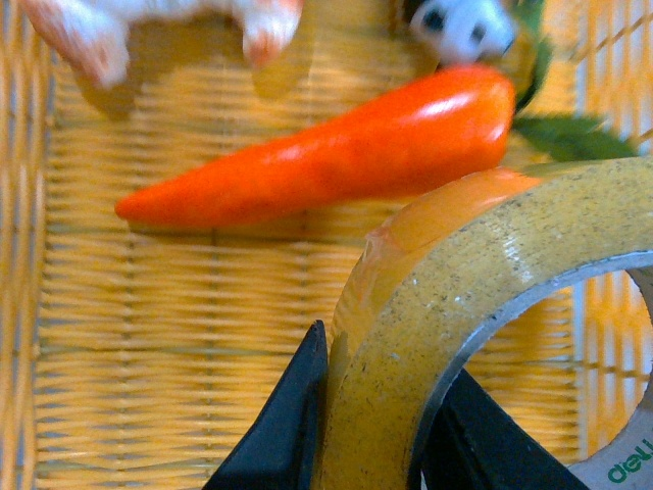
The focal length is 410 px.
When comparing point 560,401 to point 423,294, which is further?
point 560,401

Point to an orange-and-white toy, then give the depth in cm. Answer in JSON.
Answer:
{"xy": [93, 31], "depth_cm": 14.5}

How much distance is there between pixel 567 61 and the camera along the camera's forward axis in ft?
0.623

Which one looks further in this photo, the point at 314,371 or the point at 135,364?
the point at 135,364

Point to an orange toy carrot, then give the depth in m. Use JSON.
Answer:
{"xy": [327, 153], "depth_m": 0.147}

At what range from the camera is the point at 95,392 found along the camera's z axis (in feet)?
0.545

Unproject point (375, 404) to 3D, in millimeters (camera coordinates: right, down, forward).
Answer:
(8, 26, 67)

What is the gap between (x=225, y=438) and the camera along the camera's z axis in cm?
16.9

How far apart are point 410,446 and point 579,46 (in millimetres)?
205

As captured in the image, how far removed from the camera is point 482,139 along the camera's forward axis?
0.142 meters

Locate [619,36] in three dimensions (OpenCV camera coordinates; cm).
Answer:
(12.9, -9.4, 17.7)

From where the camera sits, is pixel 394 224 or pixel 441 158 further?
pixel 441 158

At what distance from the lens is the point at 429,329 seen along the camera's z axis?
6.6 cm

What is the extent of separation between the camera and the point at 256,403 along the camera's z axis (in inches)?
6.76

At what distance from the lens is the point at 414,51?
7.17 inches

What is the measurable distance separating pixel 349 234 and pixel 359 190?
2.8 centimetres

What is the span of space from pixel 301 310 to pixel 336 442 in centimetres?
10.7

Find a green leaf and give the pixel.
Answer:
[571, 138]

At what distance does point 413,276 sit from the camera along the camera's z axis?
65 mm

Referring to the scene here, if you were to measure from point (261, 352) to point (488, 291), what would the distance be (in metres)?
0.126
